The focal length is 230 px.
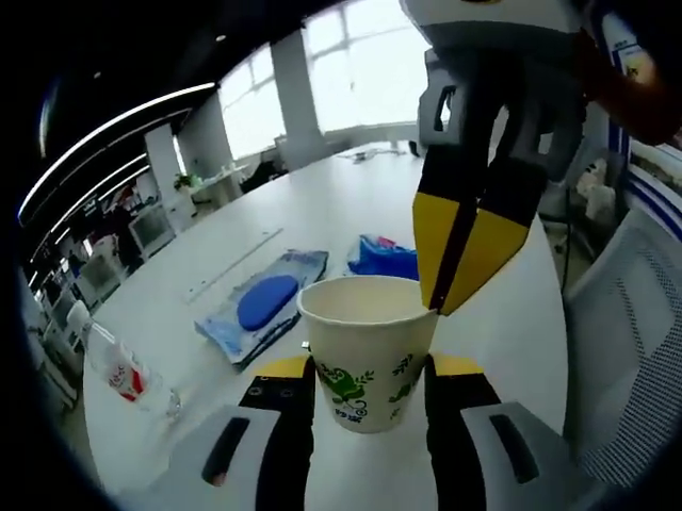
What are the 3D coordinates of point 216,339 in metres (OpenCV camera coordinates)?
(-0.186, 0.100, 0.232)

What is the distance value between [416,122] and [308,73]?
1593mm

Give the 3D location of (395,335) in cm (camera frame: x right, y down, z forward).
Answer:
(1.3, 2.8, 8.1)

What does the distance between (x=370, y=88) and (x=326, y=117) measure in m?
0.71

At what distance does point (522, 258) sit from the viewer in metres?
0.30

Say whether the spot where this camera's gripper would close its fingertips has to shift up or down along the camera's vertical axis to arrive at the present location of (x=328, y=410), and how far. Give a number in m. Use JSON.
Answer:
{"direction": "down", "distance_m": 0.088}

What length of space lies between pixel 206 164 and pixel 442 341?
604.4 cm

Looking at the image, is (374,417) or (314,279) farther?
(314,279)

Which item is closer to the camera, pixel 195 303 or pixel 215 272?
pixel 195 303

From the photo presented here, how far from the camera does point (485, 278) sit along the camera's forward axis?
74mm

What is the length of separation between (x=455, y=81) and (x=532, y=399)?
248 mm

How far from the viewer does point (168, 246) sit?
2.144ft

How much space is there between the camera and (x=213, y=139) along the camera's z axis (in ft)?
11.88

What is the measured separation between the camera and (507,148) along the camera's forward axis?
64 millimetres

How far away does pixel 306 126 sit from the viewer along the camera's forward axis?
2.61 meters

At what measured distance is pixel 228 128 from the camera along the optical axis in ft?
10.77

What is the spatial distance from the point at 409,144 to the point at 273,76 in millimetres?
2934

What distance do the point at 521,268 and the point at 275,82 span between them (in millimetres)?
3651

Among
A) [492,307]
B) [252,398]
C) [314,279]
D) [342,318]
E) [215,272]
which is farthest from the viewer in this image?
[215,272]

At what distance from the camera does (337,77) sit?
6.644ft

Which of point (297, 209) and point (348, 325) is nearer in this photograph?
point (348, 325)

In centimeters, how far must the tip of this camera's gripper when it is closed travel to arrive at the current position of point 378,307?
2.8

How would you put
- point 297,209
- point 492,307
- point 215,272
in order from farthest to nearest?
1. point 297,209
2. point 215,272
3. point 492,307

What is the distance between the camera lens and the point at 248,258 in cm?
43.8

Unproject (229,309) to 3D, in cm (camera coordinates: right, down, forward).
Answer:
(-19.8, 7.2, 29.0)

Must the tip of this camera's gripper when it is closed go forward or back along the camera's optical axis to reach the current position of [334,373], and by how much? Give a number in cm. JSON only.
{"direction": "back", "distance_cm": 3.1}

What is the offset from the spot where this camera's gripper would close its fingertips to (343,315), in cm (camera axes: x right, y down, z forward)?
(-0.9, -1.8, 0.7)
